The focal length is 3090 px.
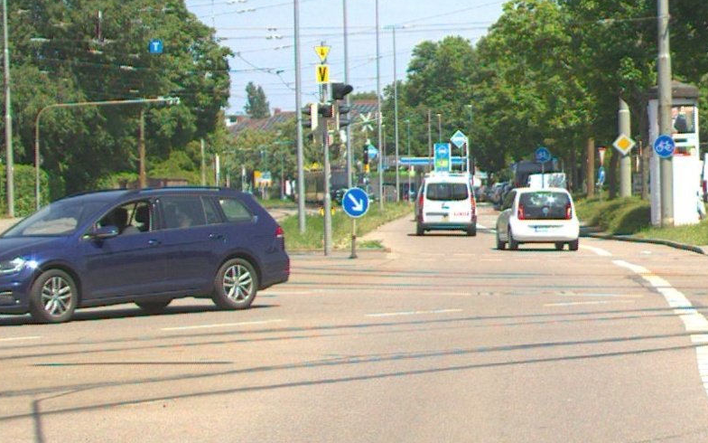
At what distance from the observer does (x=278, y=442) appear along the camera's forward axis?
708 inches

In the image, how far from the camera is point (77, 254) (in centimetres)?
3488

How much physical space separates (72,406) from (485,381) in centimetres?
366

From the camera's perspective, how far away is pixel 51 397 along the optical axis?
21.9m

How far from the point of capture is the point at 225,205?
37363mm

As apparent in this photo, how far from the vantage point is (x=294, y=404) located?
21.0m

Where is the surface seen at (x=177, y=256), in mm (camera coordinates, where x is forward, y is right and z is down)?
(35597, -2013, 391)

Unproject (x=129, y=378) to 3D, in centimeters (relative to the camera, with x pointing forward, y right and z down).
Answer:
(2409, -174, 120)

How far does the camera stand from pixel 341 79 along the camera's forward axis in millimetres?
65488

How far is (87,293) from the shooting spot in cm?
3476

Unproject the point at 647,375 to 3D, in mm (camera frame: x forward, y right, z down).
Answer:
(23464, 2233, 1164)

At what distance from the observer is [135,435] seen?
18686mm

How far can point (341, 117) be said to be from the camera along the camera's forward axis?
216ft

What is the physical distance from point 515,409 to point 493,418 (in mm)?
740

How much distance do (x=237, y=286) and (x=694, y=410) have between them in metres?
16.8
